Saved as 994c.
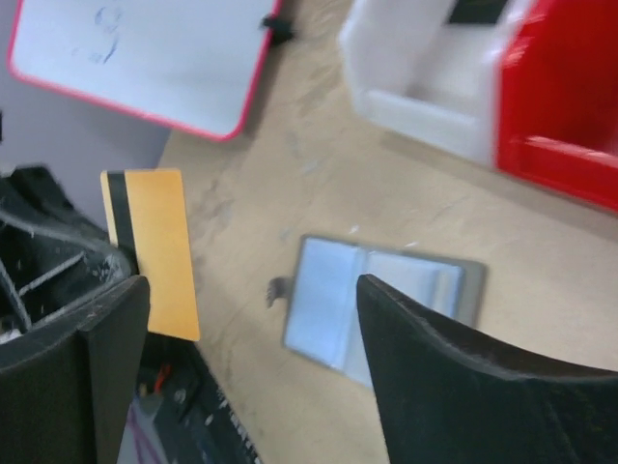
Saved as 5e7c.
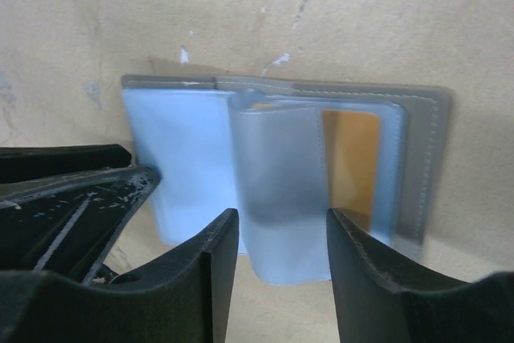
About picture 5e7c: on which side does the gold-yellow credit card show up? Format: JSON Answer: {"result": "right"}
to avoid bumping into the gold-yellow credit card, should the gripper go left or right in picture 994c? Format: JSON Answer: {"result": "right"}
